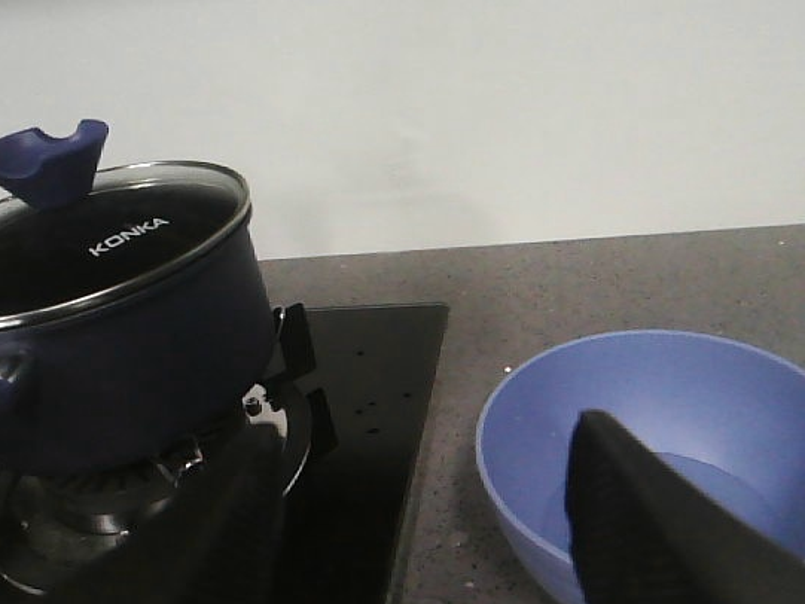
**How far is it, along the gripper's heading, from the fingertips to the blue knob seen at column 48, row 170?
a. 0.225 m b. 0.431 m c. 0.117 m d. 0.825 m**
a

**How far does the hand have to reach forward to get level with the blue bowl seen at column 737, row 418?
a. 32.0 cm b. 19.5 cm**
b

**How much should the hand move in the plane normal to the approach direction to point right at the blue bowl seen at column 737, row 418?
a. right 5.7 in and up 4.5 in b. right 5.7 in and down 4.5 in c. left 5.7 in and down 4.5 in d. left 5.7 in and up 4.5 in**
b

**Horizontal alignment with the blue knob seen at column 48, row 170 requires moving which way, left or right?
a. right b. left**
b

